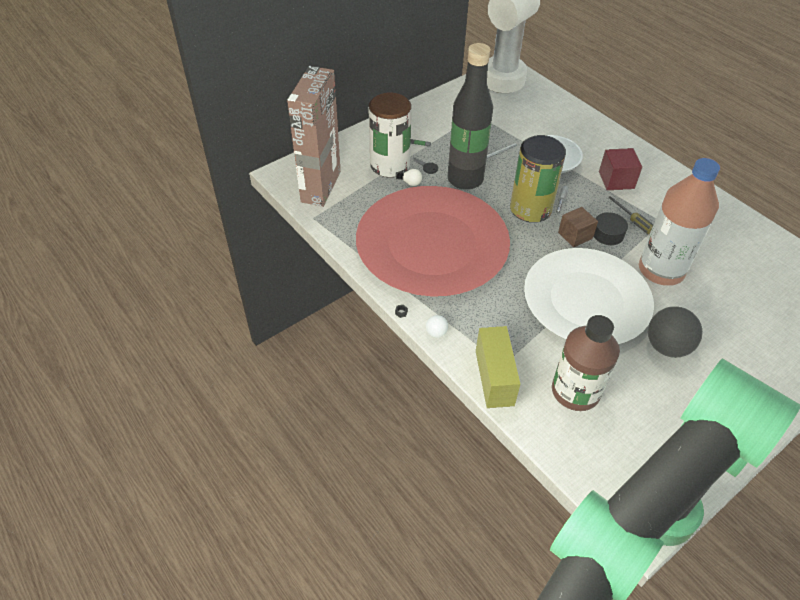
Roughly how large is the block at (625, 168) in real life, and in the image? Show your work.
True size ≈ 6.6 cm
Edges: (599, 170), (641, 168)
Size in pixels = √((641 - 599)² + (170 - 168)²) = 42 px
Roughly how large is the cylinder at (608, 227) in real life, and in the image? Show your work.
True size ≈ 4.4 cm
Edges: (597, 226), (626, 231)
Size in pixels = √((626 - 597)² + (231 - 226)²) = 29 px
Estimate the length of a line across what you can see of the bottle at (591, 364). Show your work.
True size ≈ 6.0 cm
Edges: (562, 352), (611, 373)
Size in pixels = √((611 - 562)² + (373 - 352)²) = 53 px
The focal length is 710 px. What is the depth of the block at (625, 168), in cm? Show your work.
Depth = focal length · true size / size in pixels = 710 · 6.6 / 42 = 111.6 cm
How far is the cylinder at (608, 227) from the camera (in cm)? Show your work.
Depth = focal length · true size / size in pixels = 710 · 4.4 / 29 = 107.7 cm
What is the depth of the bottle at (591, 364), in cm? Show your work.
Depth = focal length · true size / size in pixels = 710 · 6.0 / 53 = 80.4 cm
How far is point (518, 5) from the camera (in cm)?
118.5
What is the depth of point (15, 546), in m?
1.396
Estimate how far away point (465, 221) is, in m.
1.089
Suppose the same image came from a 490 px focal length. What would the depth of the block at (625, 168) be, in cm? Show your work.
Depth = focal length · true size / size in pixels = 490 · 6.6 / 42 = 77.0 cm
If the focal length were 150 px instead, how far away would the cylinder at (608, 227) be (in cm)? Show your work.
Depth = focal length · true size / size in pixels = 150 · 4.4 / 29 = 22.8 cm
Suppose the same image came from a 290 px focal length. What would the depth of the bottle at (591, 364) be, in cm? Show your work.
Depth = focal length · true size / size in pixels = 290 · 6.0 / 53 = 32.8 cm
